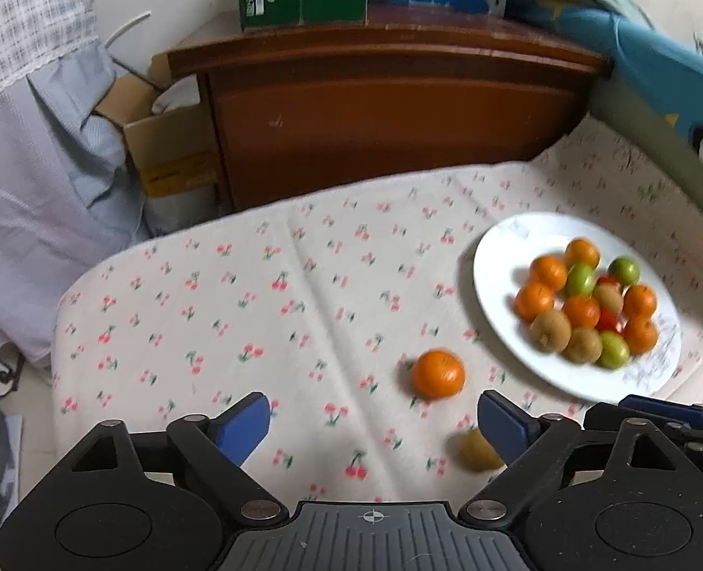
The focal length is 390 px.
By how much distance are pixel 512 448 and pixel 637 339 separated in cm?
21.8

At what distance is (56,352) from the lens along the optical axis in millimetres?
257

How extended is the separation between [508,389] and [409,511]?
0.208m

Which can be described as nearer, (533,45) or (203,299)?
(203,299)

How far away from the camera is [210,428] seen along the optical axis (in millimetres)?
101

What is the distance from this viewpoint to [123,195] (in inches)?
20.12

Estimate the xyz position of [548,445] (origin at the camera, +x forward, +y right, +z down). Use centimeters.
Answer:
(7.7, 4.6, 3.8)

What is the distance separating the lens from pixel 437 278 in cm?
30.8

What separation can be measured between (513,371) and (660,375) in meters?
0.129

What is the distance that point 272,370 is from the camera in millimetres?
252

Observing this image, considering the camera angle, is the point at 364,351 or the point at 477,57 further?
the point at 477,57

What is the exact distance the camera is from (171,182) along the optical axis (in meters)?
0.521

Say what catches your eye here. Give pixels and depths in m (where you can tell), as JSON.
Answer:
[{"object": "loose orange", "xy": [438, 374], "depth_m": 0.225}, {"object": "blue cushion", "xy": [693, 102]}, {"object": "cardboard box", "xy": [172, 153], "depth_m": 0.482}, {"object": "brown wooden cabinet", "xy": [388, 107], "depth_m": 0.376}, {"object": "white plate", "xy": [503, 257], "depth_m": 0.313}, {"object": "loose kiwi", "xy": [477, 450]}]

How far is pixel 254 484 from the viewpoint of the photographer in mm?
68

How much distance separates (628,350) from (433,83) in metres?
0.314

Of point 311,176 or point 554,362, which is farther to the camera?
point 311,176

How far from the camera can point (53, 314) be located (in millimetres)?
457

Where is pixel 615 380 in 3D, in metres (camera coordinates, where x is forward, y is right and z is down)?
(0.227, 0.192, 0.068)
